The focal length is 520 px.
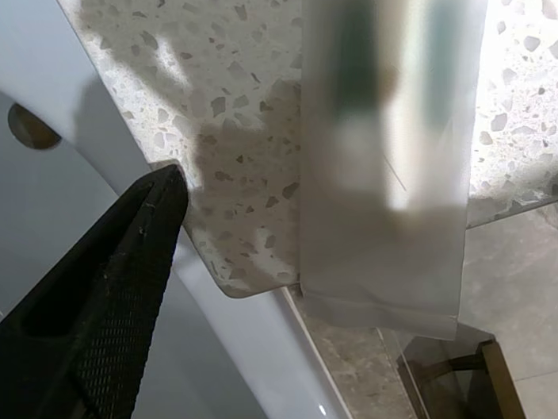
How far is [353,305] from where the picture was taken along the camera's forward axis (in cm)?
13.5

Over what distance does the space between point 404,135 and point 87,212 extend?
804 mm

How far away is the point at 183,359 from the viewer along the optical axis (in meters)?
0.987

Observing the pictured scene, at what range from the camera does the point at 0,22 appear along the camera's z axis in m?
0.352

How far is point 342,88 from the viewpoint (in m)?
0.115

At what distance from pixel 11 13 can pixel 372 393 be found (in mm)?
424

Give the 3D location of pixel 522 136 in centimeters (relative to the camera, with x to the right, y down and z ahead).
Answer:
(5.7, -1.7, 11.4)

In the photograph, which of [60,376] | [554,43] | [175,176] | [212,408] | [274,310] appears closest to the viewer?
[60,376]

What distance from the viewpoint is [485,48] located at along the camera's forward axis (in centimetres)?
10.7

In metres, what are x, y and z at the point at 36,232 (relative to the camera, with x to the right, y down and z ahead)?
(-0.395, 0.039, 0.897)

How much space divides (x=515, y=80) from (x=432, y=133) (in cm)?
2.2

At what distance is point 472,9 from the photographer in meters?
0.103

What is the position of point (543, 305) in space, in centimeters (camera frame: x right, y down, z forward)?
(59.9, 21.6, 110.4)

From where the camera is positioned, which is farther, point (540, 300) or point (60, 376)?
point (540, 300)

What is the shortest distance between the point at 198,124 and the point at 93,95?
0.884 ft

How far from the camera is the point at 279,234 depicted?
0.444 ft

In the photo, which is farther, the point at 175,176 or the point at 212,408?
the point at 212,408

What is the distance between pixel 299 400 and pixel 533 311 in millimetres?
852

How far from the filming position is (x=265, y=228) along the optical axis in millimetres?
135

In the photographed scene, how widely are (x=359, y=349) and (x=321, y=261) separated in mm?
364

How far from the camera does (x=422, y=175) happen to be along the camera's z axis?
11.9 cm

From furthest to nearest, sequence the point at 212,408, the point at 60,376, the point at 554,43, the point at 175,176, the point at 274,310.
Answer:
the point at 212,408 → the point at 274,310 → the point at 175,176 → the point at 554,43 → the point at 60,376

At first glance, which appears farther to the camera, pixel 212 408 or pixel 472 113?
pixel 212 408
